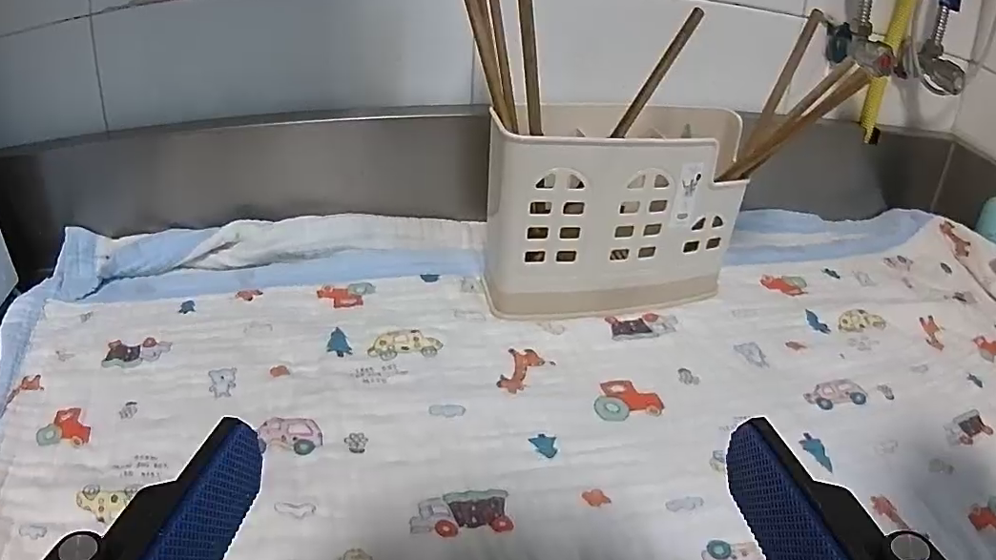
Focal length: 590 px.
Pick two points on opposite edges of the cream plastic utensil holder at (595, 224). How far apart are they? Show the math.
Actual span ≈ 15.6 cm
Edge pixels: (616, 105), (616, 313)
Span in pixels = 313 - 105 = 208 px
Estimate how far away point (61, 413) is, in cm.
30.4
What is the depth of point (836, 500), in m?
0.08
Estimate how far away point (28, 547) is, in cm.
21.8
